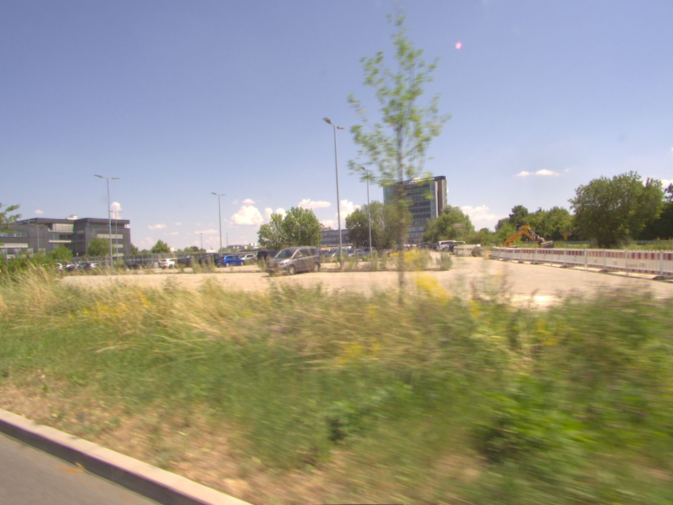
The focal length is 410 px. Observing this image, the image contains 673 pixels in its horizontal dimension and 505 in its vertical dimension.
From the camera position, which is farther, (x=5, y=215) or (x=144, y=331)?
(x=5, y=215)

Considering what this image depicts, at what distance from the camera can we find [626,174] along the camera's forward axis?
37988mm

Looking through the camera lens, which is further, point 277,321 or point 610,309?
point 277,321

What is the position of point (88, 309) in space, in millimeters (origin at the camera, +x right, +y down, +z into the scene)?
(-4578, 1024, 7925)

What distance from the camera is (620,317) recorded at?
3.51 m

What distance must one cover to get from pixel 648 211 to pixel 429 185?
1670 inches

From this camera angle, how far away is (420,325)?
5.04 metres

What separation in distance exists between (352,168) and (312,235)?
6632 centimetres

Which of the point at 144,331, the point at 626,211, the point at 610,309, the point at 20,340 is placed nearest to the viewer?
the point at 610,309

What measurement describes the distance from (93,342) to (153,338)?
50.0 inches

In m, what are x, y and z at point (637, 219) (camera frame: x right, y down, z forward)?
(28.23, -2.95, 37.20)

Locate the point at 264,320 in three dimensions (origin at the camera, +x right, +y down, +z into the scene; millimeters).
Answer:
(-1117, 1024, 6509)

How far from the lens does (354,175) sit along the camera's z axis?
590 cm

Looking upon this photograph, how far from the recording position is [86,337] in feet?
21.8

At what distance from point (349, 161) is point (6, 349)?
225 inches

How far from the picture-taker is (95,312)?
8.01 m

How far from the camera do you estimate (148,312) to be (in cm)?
692

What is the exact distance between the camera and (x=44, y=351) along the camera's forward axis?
6.36 metres

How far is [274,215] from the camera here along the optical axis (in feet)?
255

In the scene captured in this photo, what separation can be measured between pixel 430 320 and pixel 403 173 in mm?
2363

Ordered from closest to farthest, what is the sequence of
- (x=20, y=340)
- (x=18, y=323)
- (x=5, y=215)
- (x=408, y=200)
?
(x=408, y=200) → (x=20, y=340) → (x=18, y=323) → (x=5, y=215)

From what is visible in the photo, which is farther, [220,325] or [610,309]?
[220,325]

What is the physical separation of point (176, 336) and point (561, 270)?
22.0m
